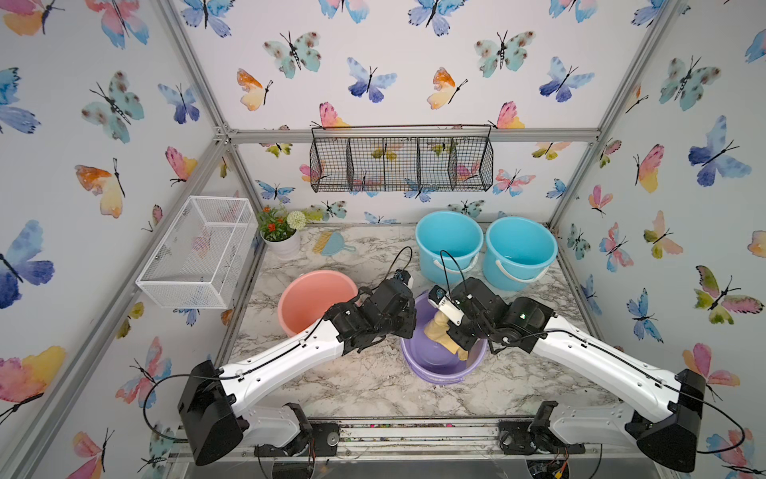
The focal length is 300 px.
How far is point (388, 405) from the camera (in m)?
0.81
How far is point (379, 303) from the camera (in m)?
0.57
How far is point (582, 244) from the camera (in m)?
1.09
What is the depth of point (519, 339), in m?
0.49
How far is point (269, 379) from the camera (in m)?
0.44
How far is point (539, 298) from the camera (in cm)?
101.9
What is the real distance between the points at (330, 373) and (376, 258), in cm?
43.6
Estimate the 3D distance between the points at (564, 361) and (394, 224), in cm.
89.3
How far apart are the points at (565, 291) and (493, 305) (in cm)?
63.3
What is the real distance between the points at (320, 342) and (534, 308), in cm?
36.5
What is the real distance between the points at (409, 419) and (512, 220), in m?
0.68
